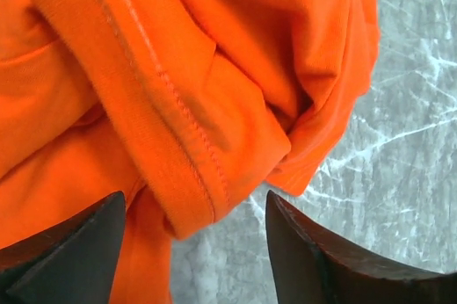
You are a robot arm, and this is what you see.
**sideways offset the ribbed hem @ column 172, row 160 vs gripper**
6 mm to the left

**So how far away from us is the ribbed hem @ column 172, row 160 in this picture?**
Roughly 124 mm

